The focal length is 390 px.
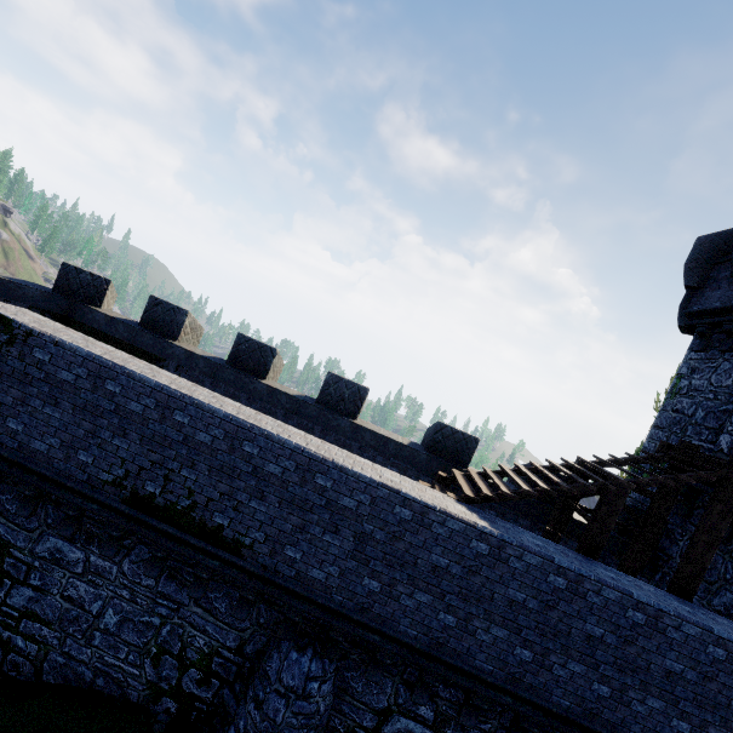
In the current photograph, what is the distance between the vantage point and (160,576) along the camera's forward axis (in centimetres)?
809

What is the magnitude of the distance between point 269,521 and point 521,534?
16.1ft

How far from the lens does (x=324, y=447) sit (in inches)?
307

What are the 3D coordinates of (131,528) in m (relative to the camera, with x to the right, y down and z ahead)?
(-4.64, 3.21, 7.65)

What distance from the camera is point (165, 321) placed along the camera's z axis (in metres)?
11.8

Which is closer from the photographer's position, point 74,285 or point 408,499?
point 408,499

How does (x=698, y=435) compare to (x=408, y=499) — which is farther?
(x=698, y=435)

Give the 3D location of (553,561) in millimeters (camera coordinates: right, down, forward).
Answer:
(3402, 3566, 7110)

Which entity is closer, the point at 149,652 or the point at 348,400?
the point at 149,652

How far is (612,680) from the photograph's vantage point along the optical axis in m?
7.11

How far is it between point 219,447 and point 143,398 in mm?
1779

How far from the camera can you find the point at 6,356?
7.63m

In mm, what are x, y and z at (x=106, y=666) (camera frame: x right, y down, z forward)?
(-5512, 6368, 8219)

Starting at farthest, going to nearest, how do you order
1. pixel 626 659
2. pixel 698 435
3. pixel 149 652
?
pixel 698 435
pixel 149 652
pixel 626 659

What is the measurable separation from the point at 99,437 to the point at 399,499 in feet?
19.4

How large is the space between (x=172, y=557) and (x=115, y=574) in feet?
4.30

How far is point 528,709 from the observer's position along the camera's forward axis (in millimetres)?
7314

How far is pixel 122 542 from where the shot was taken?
8.06 meters

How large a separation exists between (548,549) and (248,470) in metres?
5.90

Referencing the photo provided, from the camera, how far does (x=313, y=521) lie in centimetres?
734

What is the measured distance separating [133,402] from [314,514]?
410 centimetres

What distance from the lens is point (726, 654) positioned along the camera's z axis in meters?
6.97

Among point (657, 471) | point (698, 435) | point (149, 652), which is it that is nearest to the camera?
point (149, 652)
